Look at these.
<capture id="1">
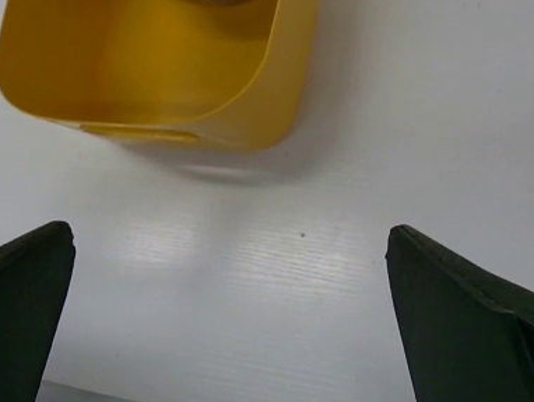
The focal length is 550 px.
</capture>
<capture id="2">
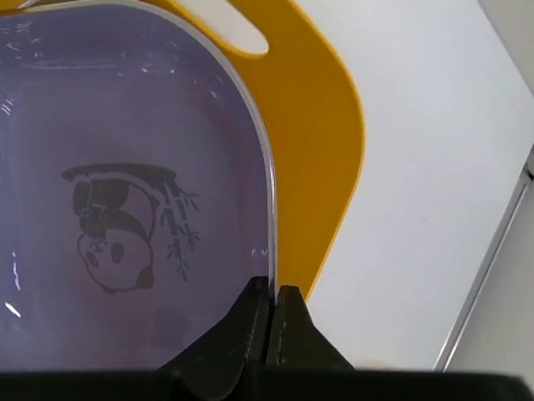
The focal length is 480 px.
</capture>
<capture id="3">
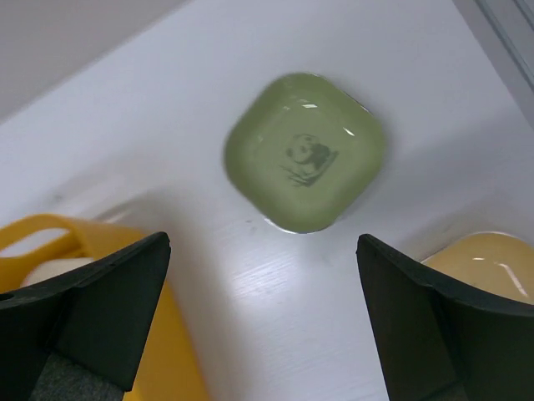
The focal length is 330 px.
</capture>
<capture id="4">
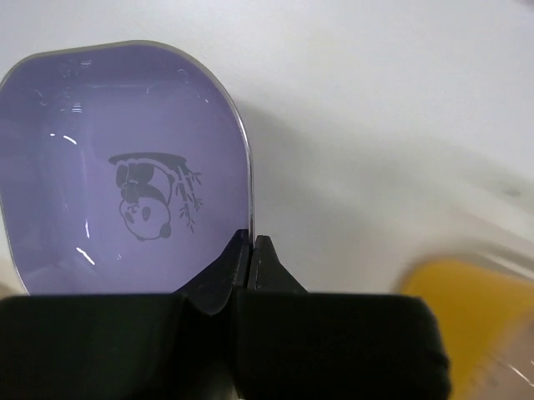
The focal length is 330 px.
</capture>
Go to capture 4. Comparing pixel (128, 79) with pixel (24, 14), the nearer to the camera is pixel (128, 79).
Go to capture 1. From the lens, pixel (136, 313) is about 42.6 cm away.
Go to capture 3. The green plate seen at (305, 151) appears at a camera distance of 35.5 cm.
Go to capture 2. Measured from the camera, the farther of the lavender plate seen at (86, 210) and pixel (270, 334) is the lavender plate seen at (86, 210).
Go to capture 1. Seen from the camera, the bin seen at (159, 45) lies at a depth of 46.8 cm.
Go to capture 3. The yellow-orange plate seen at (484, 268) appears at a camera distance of 30.3 cm.
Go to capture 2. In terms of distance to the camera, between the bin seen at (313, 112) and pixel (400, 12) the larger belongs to pixel (400, 12).
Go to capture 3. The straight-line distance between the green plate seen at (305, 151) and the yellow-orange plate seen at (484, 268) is 20.7 cm.
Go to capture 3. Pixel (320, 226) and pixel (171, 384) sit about 20.5 cm from each other.
